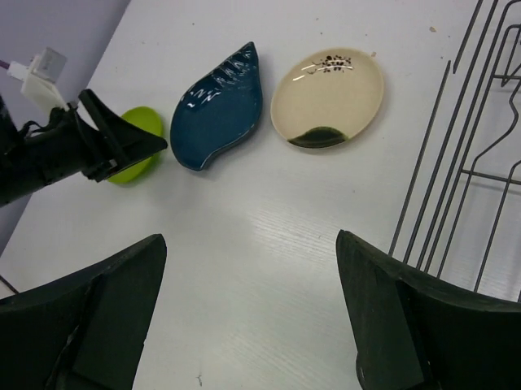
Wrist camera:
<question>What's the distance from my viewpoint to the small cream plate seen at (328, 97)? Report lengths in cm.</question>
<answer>Roughly 43.1 cm.</answer>
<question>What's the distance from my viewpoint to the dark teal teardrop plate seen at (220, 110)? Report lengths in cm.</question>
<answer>Roughly 49.6 cm.</answer>
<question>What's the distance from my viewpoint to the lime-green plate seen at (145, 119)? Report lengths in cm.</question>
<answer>Roughly 58.7 cm.</answer>
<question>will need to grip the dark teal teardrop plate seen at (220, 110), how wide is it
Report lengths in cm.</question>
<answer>17.0 cm or so.</answer>
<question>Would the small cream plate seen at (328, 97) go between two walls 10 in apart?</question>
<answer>Yes.</answer>
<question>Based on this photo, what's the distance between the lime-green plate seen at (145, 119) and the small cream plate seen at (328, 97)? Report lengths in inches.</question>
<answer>I get 13.4 in.</answer>
